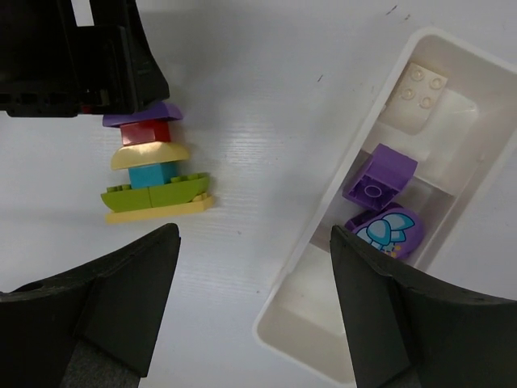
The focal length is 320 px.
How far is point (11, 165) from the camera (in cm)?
32.8
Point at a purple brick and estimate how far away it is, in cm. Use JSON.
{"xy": [384, 174], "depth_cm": 23.2}
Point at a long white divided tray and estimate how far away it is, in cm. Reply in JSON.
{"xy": [460, 143], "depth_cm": 27.1}
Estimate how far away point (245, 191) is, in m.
0.302
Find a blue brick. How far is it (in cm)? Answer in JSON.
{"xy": [157, 174], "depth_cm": 27.9}
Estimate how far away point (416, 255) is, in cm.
25.1
